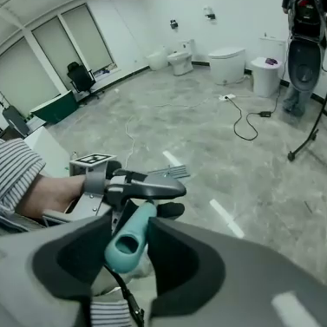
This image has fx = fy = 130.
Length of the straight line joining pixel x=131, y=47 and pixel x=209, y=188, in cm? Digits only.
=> 437
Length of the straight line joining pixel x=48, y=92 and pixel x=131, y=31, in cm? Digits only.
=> 311
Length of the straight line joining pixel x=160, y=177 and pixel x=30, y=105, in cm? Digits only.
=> 457
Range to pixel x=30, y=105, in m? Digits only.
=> 2.29
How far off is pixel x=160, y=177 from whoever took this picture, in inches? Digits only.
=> 8
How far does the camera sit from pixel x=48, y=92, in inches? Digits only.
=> 96
